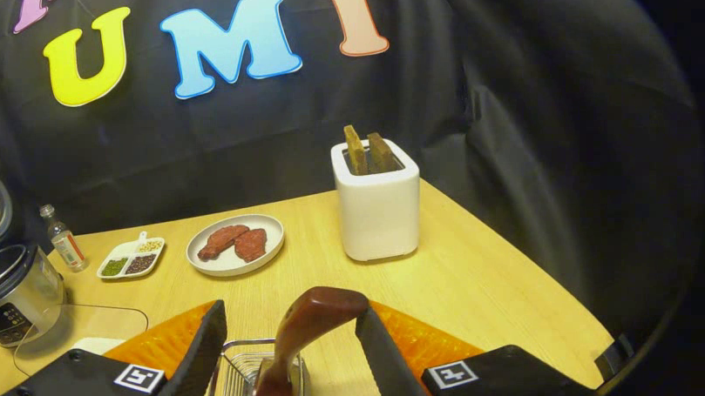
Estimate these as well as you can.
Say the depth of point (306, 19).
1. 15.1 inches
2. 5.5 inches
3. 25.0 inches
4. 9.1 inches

3

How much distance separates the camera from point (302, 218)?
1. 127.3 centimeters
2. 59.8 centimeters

2

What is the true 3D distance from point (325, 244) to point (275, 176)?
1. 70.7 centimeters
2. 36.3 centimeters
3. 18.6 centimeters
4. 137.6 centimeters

2

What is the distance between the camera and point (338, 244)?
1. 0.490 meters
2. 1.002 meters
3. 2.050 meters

1

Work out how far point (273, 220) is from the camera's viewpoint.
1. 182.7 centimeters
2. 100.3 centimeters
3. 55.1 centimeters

3

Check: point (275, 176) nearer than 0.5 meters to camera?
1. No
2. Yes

1

